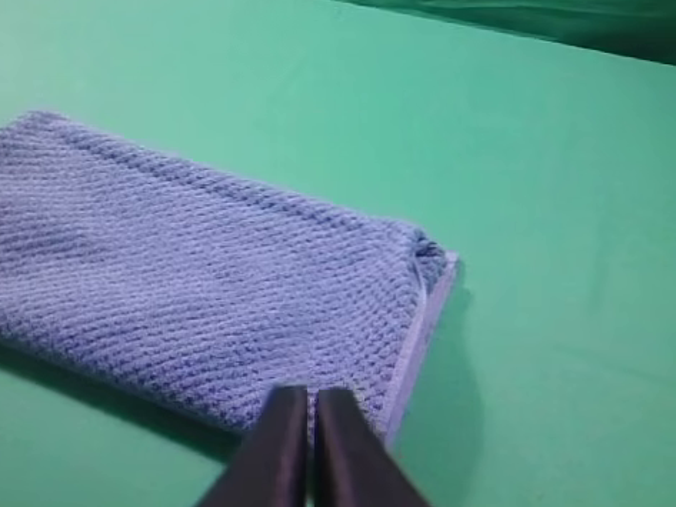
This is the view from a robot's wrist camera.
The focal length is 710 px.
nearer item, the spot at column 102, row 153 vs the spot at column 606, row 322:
the spot at column 606, row 322
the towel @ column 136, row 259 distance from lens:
0.50 m
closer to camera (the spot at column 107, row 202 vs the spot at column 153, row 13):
the spot at column 107, row 202
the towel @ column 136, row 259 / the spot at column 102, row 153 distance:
0.11 m
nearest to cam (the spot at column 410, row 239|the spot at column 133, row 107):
the spot at column 410, row 239
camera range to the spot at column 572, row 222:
0.54 m
